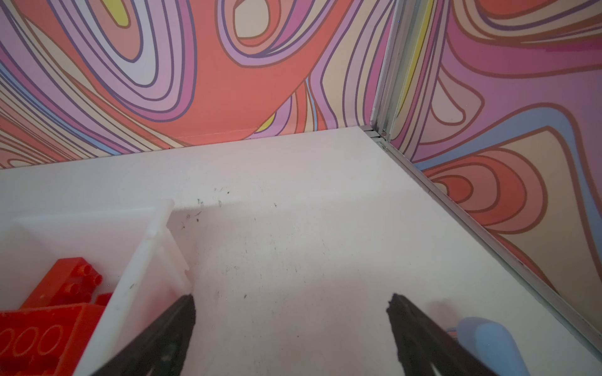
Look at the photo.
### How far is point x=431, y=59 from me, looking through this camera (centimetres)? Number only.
34.5

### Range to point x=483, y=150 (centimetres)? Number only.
28.5

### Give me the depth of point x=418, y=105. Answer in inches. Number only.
15.2

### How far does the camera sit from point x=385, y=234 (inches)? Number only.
9.3

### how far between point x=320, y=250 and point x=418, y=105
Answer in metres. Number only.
0.331

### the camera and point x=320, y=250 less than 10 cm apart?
no

